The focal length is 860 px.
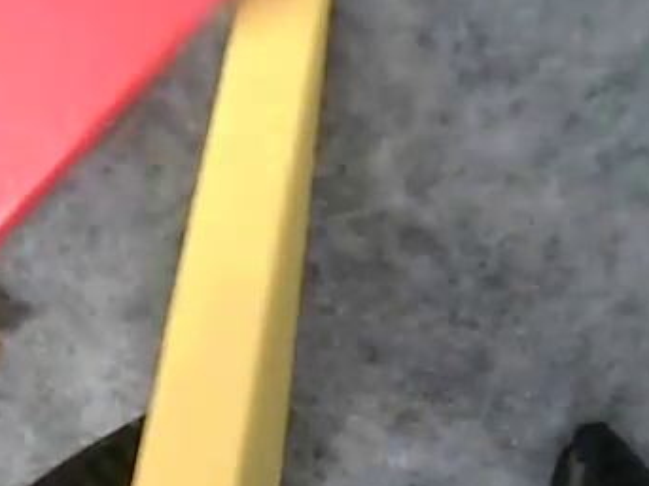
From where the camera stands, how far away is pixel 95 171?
0.10 meters

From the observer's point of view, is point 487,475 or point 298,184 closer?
point 298,184

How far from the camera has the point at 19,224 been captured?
101 millimetres

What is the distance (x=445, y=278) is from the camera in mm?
106

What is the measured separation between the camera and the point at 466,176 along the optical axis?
0.10m

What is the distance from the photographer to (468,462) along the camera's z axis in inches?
4.65

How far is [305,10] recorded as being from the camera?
3.40 inches

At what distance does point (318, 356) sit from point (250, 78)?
0.04 meters

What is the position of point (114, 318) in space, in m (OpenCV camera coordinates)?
(-0.027, 0.010, 0.107)

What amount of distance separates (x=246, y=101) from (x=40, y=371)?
4.9 cm

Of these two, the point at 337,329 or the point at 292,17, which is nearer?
the point at 292,17

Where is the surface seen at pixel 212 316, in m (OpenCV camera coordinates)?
(-0.010, 0.007, 0.080)

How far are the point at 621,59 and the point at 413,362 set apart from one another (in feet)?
0.14

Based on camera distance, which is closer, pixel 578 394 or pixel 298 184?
pixel 298 184

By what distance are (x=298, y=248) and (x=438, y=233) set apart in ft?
0.06

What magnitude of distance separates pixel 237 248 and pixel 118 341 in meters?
0.04

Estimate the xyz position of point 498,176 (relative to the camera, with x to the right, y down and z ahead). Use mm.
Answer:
(19, -7, 100)

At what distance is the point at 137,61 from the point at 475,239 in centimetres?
4.5

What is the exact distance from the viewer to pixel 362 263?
104mm

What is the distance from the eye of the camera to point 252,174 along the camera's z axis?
83 millimetres

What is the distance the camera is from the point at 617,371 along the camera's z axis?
0.11m
